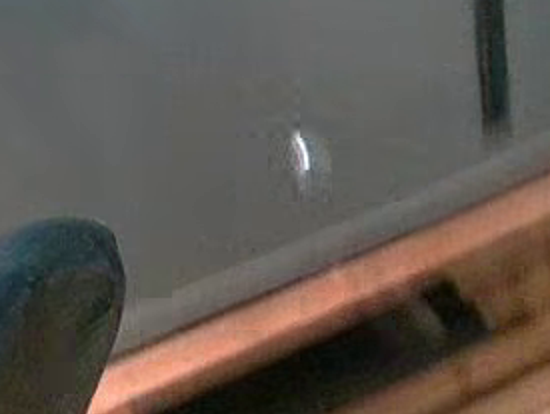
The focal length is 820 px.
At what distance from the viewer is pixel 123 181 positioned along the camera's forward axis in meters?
0.342

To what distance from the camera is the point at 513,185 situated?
454 millimetres

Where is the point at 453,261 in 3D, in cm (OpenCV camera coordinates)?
(10.2, 3.1, 46.3)

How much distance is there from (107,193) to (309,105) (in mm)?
99

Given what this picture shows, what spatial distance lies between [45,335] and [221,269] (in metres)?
0.305

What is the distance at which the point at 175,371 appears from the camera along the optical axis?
385mm

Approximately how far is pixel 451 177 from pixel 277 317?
119mm

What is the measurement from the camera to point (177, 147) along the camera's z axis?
0.348 metres

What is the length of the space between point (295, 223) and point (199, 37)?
0.354 ft

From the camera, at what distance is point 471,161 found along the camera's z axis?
433 millimetres

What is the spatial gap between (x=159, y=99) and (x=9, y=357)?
0.269 meters

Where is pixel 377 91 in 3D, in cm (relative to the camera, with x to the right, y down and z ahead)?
(4.9, -5.6, 38.7)

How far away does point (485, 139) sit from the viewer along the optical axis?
0.431 m

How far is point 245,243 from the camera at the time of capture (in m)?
0.386

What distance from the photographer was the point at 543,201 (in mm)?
468

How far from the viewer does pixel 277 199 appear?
1.259 ft

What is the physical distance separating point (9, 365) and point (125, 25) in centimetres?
25.9

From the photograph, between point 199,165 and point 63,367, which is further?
point 199,165

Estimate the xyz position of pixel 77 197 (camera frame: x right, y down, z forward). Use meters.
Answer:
(-0.081, -0.004, 0.335)

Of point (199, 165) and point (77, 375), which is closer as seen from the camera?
point (77, 375)
